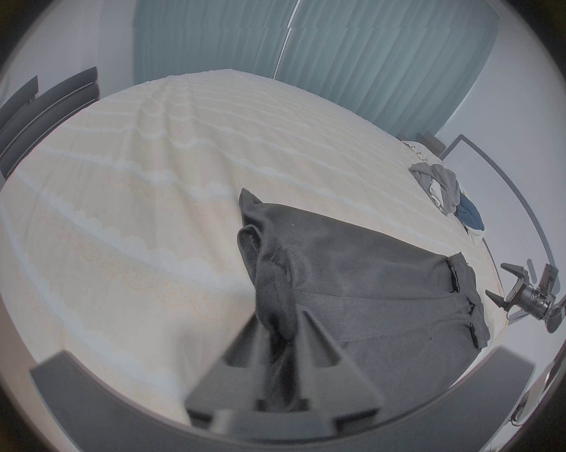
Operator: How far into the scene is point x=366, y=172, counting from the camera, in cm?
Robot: 29.8
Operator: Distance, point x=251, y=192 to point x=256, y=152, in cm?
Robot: 8.1
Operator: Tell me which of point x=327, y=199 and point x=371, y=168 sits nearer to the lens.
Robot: point x=327, y=199
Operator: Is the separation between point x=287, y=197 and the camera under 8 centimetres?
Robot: No.
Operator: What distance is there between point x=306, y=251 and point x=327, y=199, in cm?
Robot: 9.3
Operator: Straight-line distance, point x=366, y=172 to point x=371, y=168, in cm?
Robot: 4.5
